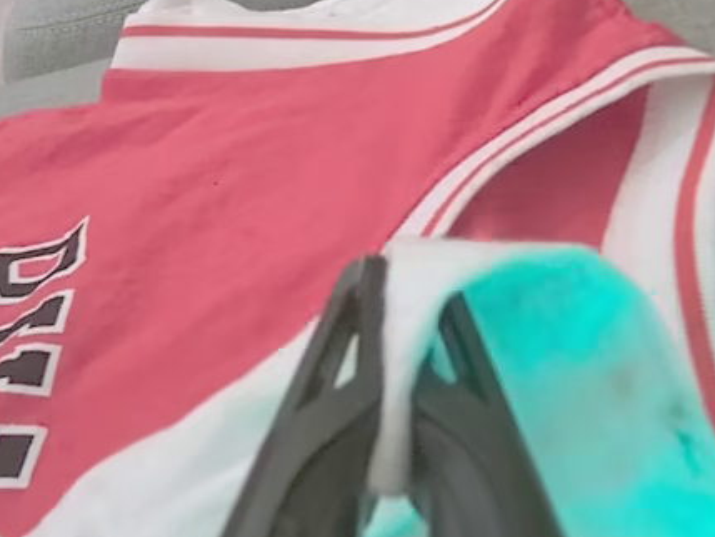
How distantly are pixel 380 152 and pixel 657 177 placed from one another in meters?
0.066

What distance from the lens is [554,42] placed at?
19.3cm

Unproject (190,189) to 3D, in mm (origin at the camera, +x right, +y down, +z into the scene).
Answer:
(-42, -20, 209)

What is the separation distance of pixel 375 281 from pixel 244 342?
7.3 cm

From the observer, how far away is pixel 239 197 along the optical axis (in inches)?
8.01

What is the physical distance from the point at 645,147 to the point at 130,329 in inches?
4.48

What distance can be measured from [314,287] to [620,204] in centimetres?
6.3

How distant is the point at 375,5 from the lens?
0.835 feet

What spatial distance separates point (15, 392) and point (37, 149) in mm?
105

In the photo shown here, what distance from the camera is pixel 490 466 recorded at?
7.2 centimetres

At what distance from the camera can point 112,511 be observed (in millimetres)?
130

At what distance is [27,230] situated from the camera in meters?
0.226

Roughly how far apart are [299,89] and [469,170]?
8.2 cm

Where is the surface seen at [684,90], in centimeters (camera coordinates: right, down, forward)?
(6.8, -3.7, 16.8)

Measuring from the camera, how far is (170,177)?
21.5 cm

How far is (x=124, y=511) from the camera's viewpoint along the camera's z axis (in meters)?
0.130

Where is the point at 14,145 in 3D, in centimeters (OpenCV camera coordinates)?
(-10.9, -3.9, 26.3)

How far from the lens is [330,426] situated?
78mm

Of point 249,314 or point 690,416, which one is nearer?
point 690,416
